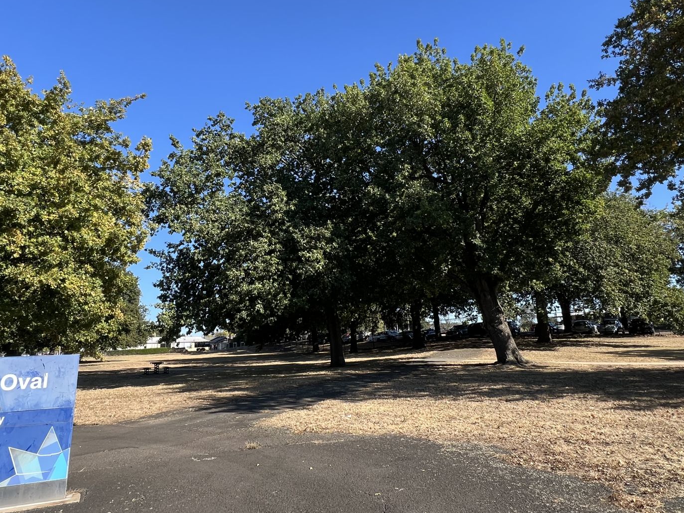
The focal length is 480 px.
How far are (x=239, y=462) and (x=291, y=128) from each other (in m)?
19.0

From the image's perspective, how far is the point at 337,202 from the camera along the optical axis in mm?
23584

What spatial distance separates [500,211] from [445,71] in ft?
21.8

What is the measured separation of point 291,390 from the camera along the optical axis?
16978 millimetres

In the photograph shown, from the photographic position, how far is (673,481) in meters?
6.13

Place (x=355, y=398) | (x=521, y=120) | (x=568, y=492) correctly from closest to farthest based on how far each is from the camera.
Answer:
(x=568, y=492)
(x=355, y=398)
(x=521, y=120)

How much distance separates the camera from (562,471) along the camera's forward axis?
6.68 m

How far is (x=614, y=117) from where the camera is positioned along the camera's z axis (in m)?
13.9

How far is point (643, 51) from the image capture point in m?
13.1

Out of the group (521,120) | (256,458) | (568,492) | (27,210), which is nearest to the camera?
(568,492)

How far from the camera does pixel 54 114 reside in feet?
50.3

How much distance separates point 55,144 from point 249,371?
16898mm

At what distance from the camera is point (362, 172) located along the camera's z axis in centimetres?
2257

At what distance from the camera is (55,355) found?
6.03m

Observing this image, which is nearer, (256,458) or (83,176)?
(256,458)

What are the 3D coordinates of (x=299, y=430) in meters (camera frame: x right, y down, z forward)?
(-0.90, 3.47, 9.94)

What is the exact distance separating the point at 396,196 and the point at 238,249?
7.08 meters

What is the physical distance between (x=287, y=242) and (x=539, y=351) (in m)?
19.2

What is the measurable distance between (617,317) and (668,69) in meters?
36.7

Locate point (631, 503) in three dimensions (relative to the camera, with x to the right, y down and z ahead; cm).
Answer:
(301, 256, 549)

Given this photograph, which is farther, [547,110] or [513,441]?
[547,110]

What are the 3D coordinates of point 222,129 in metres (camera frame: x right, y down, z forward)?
(-6.22, -6.59, 23.77)
